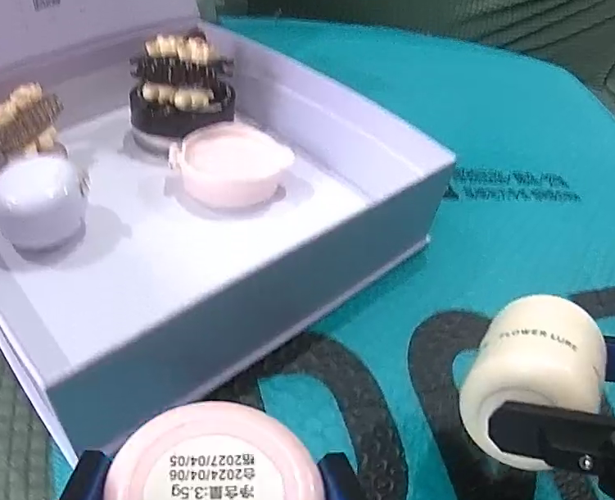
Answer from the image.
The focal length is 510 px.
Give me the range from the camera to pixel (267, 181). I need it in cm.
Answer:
The camera is 26.9cm from pixel (267, 181).
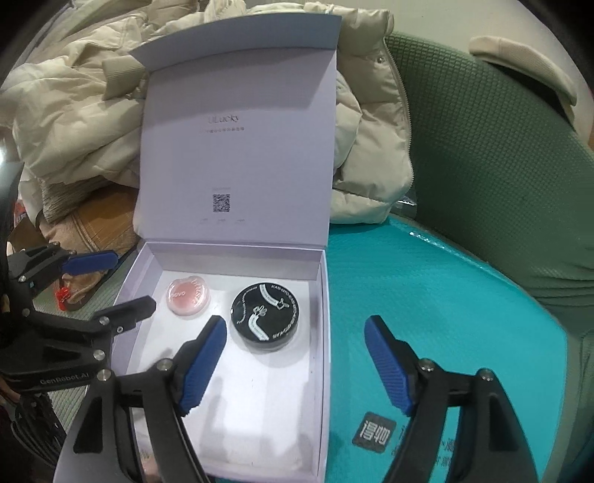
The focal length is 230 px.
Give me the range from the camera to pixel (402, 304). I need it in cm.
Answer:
The camera is 25.8cm from pixel (402, 304).
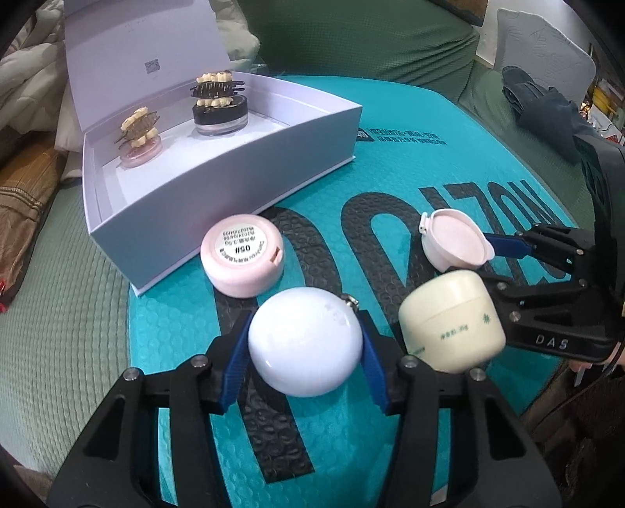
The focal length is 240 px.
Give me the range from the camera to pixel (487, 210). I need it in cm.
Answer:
The camera is 21.6cm from pixel (487, 210).
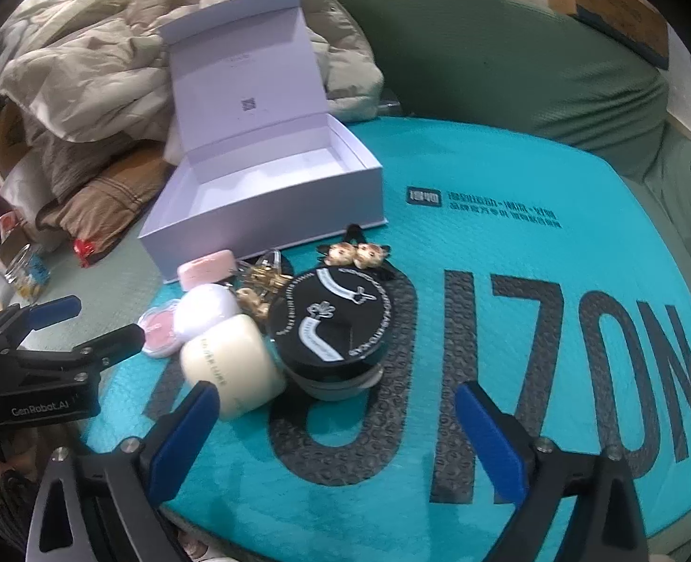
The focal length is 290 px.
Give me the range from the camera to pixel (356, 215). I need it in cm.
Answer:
The camera is 25.1cm from pixel (356, 215).
